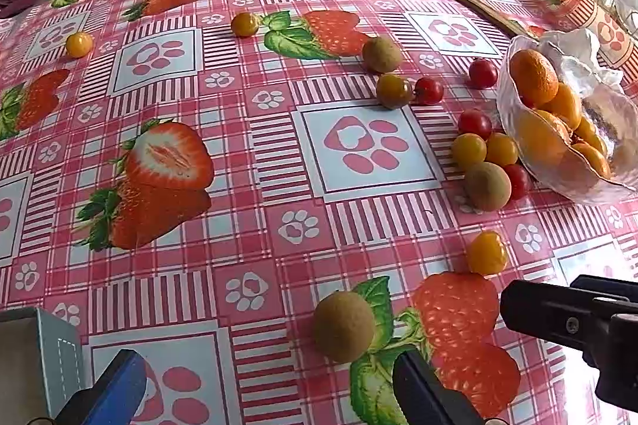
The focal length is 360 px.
### A point one quarter of the way from the red cherry tomato located at (x=484, y=74) toward the brown round fruit located at (x=345, y=325) lies on which side of the red cherry tomato located at (x=484, y=74), right or left?
Left.

### Seen from the camera, which direction should I sweep my arm to get from the brown round fruit located at (x=345, y=325) over to the red cherry tomato located at (x=484, y=74): right or left?
Right.

### With y growing downward, would a filter keeping objects whose y is greater than the y of the brown round fruit located at (x=345, y=325) keep the red cherry tomato located at (x=484, y=74)?
No.

### Scanning the photo from top to bottom, do you reach the brown round fruit located at (x=345, y=325) before the red cherry tomato located at (x=484, y=74)?
No.

